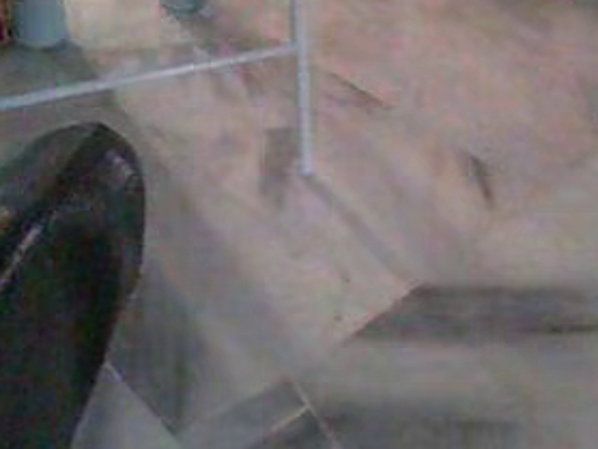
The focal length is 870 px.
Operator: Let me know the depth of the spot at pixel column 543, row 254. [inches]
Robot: 44.1
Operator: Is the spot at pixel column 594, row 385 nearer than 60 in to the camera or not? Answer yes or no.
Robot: Yes.
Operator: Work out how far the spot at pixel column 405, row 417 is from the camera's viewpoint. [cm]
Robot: 95.8
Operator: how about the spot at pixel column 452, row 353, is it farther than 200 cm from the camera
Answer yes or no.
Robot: No.
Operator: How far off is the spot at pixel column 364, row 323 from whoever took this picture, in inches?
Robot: 40.7
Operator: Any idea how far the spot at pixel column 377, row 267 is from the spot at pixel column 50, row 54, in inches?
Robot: 24.9
